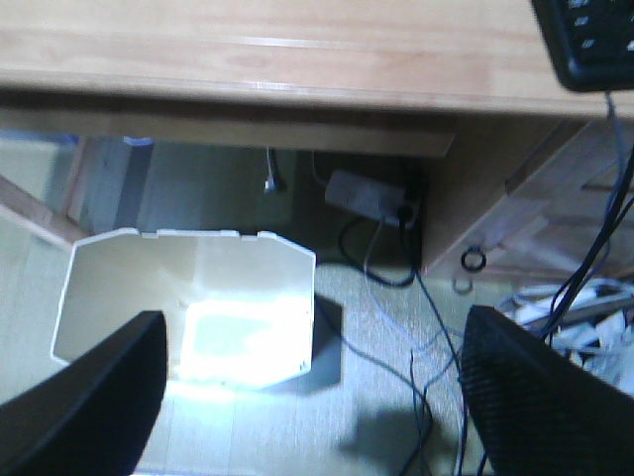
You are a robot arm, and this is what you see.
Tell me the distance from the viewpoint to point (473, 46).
40.1 centimeters
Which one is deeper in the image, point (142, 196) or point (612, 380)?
point (142, 196)
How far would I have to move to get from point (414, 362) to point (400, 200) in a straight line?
35.3 centimeters
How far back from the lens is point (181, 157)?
118.8 centimeters
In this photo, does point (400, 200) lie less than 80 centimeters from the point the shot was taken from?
no
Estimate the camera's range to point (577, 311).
101.8 centimeters
